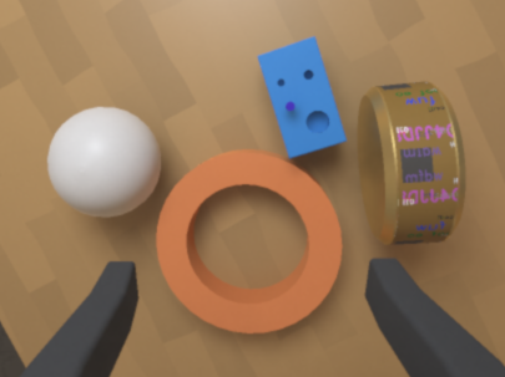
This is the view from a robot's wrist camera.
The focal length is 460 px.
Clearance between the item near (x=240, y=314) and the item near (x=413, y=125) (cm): 1.6 centimetres
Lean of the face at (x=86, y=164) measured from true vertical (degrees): 83°
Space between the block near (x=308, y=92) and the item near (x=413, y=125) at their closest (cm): 1.0 centimetres
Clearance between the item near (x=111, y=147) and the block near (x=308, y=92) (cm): 7.3 centimetres
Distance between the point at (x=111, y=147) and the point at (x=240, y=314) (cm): 13.2 centimetres
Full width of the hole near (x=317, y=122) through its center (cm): 1.3 centimetres
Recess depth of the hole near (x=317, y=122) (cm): 0.7 centimetres
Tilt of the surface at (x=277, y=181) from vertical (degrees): 90°
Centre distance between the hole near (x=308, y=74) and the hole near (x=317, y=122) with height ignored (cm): 2.7 centimetres
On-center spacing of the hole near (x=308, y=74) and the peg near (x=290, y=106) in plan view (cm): 2.0 centimetres
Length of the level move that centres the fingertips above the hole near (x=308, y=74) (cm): 8.1 centimetres
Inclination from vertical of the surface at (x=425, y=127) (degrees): 61°
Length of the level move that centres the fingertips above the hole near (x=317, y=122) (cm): 5.9 centimetres
